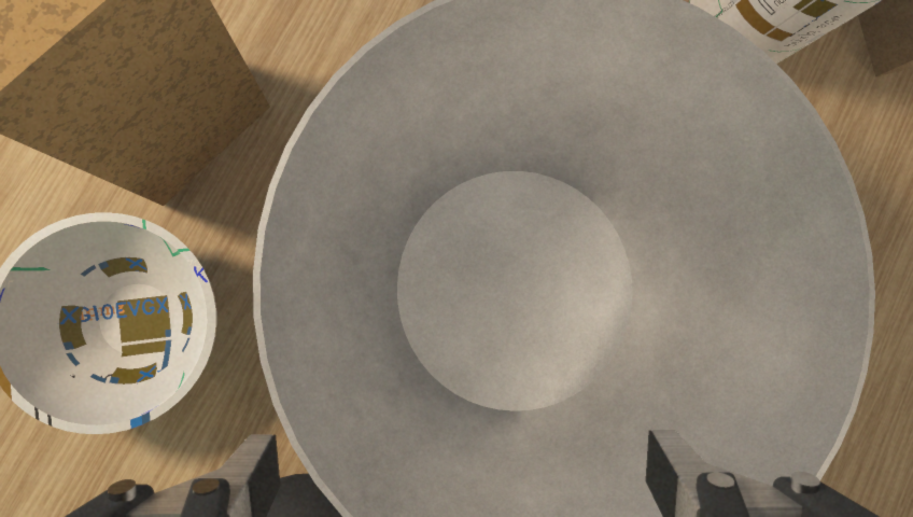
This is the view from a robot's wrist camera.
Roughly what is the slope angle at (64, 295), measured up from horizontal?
51 deg.

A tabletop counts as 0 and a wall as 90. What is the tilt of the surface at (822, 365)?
72 deg.

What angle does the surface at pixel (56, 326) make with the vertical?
39 deg.

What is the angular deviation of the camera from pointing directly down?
8 deg.

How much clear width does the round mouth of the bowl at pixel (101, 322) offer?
87 mm.

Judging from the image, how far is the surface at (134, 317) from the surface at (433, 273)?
149 mm.

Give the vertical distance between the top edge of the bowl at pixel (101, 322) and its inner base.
40 mm.

